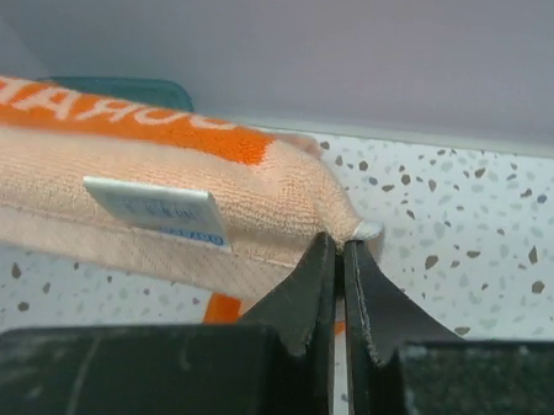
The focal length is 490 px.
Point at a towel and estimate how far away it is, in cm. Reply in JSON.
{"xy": [21, 141], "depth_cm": 17.0}
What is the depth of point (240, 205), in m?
0.15
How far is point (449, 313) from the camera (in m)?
0.63
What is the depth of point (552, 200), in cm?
69.5
